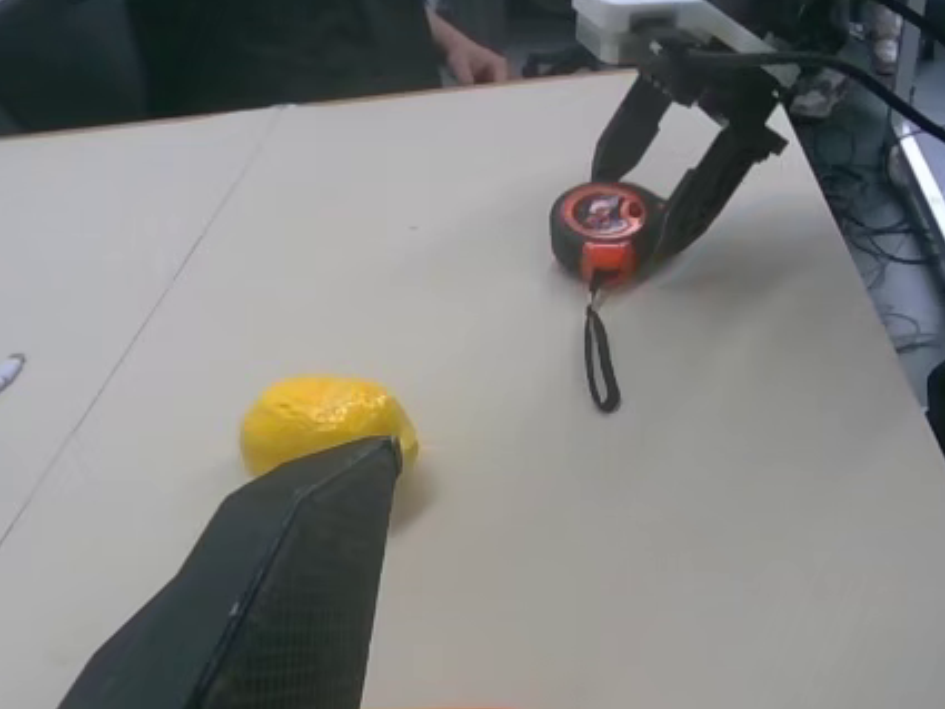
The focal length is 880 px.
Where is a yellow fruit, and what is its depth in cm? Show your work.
Location: (305, 416)
Edges: (242, 427), (408, 418)
Size in pixels = √((408 - 242)² + (427 - 418)²) = 166 px
True size ≈ 6.9 cm
Distance from the camera = focal length × true size / size in pixels = 880 × 6.9 / 166 = 36.6 cm
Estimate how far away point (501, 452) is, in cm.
38.0
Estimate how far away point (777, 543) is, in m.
0.329
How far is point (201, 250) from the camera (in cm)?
56.5
